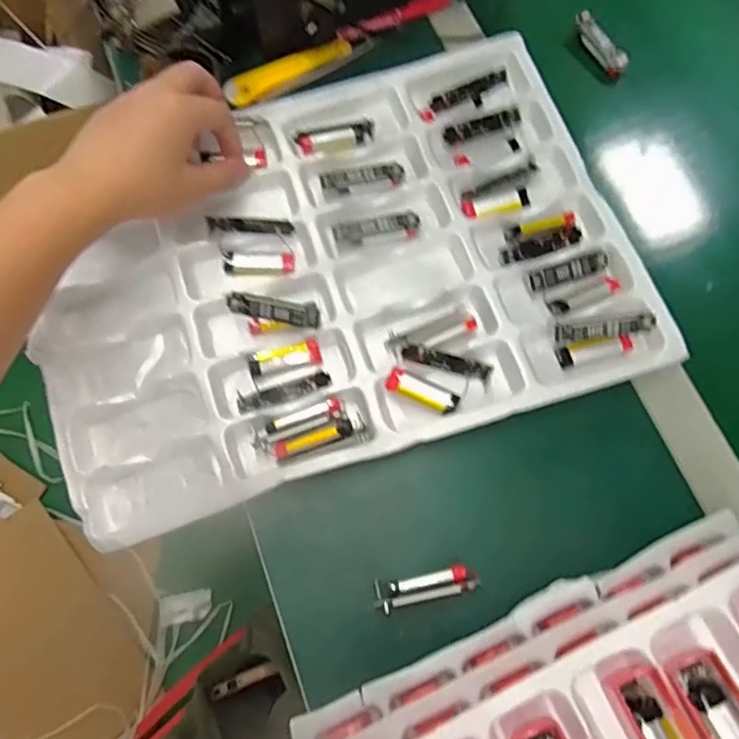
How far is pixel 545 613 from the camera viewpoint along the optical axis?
371 mm

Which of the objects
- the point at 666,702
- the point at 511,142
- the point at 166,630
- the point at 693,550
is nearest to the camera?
the point at 666,702

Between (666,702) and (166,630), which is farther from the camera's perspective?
(166,630)

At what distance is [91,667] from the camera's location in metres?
1.06

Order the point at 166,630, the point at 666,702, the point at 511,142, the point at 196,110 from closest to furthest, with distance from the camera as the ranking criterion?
1. the point at 666,702
2. the point at 196,110
3. the point at 511,142
4. the point at 166,630

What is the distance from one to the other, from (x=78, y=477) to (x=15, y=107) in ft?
3.50

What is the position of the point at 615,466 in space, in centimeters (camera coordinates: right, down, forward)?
(19.7, 7.8, 47.3)

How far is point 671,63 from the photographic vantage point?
30.26 inches

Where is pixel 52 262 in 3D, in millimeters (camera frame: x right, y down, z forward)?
(-203, -69, 379)

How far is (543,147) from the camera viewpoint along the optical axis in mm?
503

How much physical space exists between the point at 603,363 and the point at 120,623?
3.354ft

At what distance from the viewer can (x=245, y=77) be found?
1.752 ft

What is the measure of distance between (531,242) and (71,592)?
1082 millimetres

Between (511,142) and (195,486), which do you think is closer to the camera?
(195,486)

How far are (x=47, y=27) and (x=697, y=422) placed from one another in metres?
1.30

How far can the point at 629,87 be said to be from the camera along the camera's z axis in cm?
80.3

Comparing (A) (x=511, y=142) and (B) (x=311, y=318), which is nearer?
(B) (x=311, y=318)

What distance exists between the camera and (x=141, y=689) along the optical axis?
1032 millimetres

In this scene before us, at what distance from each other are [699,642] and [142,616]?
3.347 ft

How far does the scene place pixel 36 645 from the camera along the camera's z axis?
3.545ft

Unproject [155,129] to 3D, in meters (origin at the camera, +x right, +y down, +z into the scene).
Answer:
(-0.144, -0.162, 0.398)

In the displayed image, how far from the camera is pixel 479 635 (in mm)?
368

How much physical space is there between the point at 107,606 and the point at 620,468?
1.00m
